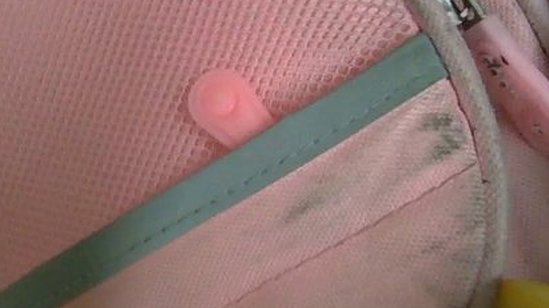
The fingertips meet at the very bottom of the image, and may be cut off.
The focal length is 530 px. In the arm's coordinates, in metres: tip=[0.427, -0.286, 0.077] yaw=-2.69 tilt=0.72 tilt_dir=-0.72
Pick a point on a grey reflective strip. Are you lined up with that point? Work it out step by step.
Grey reflective strip: at (194, 206)
Going straight down, the gripper lands at: (236, 301)
Offset right in the picture ≈ -0.007 m
Offset up in the picture ≈ 0.018 m
Picture right, in the arm's axes = (cos(yaw), sin(yaw)) = (cos(-2.69), sin(-2.69)) = (-0.900, -0.436)
Picture up, in the arm's axes = (-sin(yaw), cos(yaw)) = (0.436, -0.900)
Move = offset right × picture right + offset up × picture up = -0.007 × (-0.900, -0.436) + 0.018 × (0.436, -0.900) = (0.014, -0.013) m
Goal = tip + move = (0.427, -0.286) + (0.014, -0.013) = (0.441, -0.299) m
Distance to move = √(0.014² + (-0.013)²) = 0.019 m
Lined up (within 0.02 m)? 0.019 < 0.02, so yes
